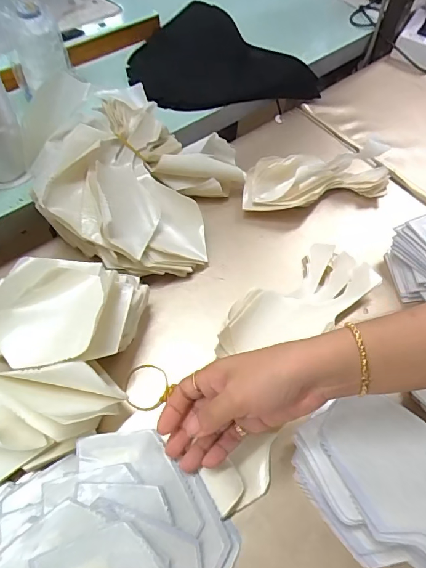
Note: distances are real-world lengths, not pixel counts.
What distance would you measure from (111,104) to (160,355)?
290mm

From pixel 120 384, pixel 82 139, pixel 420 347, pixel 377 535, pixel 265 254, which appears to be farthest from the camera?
pixel 265 254

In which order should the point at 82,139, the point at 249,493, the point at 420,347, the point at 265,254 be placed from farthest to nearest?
the point at 265,254 → the point at 82,139 → the point at 249,493 → the point at 420,347

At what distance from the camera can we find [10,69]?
52.9 centimetres

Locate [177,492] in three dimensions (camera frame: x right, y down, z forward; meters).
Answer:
(-0.029, 0.171, 0.341)

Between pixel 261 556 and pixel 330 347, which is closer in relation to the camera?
pixel 330 347

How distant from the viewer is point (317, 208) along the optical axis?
21.24 inches

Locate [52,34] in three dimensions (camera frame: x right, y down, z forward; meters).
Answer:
(-0.191, -0.296, 0.494)

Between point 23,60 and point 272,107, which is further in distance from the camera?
point 272,107

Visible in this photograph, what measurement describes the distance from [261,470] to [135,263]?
23.3 cm

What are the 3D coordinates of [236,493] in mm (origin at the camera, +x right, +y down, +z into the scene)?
(20, 179, 355)

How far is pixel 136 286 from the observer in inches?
16.20

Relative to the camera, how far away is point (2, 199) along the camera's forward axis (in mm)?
477

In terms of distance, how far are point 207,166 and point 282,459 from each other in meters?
0.34

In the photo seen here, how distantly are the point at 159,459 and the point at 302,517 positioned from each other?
0.438 feet

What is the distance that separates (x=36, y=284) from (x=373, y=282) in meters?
0.34

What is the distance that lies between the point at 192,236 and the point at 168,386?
17.2 centimetres

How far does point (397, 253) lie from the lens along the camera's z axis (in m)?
0.48

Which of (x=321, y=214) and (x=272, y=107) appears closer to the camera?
(x=321, y=214)

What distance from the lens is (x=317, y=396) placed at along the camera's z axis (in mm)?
306

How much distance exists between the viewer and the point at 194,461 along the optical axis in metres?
0.35

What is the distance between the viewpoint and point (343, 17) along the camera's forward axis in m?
0.82

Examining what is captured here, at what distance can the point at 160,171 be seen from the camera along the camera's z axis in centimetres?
49.7
